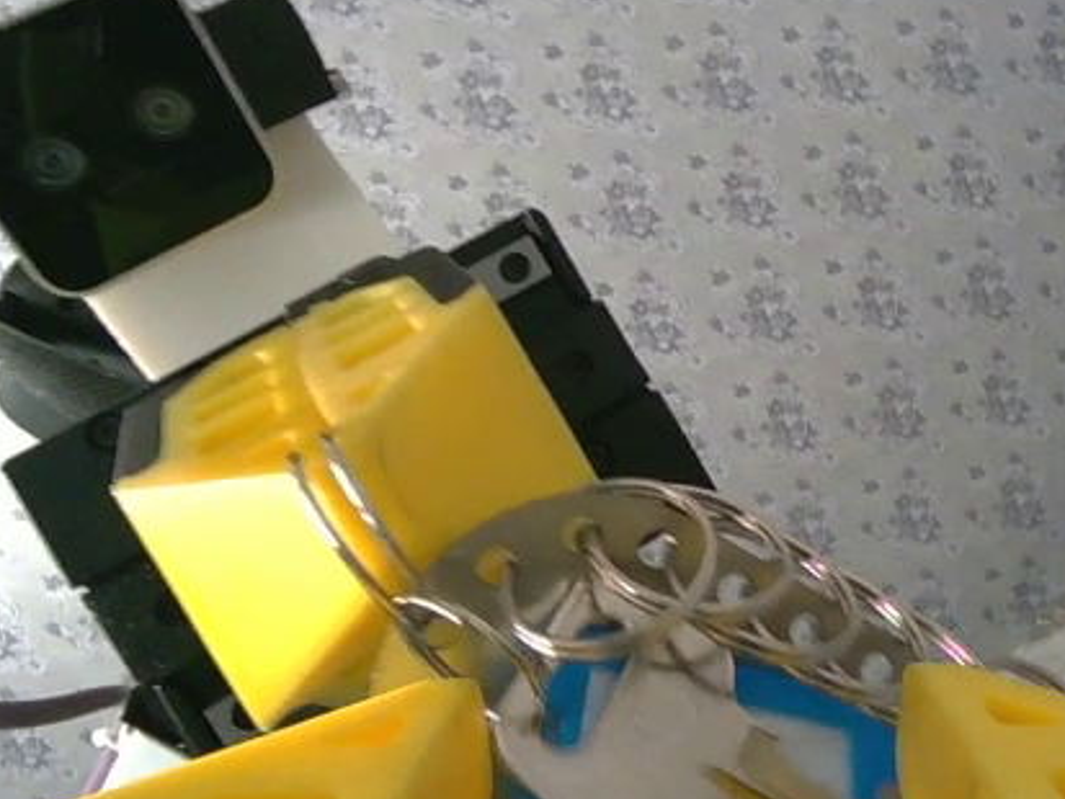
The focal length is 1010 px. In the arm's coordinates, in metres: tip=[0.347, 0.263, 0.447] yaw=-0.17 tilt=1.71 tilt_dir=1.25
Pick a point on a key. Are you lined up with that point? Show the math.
Key: at (676, 774)
Going straight down, the gripper lands at: (721, 740)
Offset right in the picture ≈ -0.005 m
Offset up in the picture ≈ -0.001 m
Picture right, in the arm's axes = (cos(yaw), sin(yaw)) = (cos(-0.17), sin(-0.17)) = (0.986, -0.169)
Picture up, in the arm's axes = (-sin(yaw), cos(yaw)) = (0.169, 0.986)
Move = offset right * picture right + offset up * picture up = -0.005 * (0.986, -0.169) + (-0.001) * (0.169, 0.986) = (-0.005, 0.000) m
Target = tip + move = (0.347, 0.263) + (-0.005, 0.000) = (0.342, 0.263) m
Length of the move = sqrt((-0.005)^2 + 0.000^2) = 0.005 m
Lined up (within 0.02 m)? 0.005 < 0.02, so yes
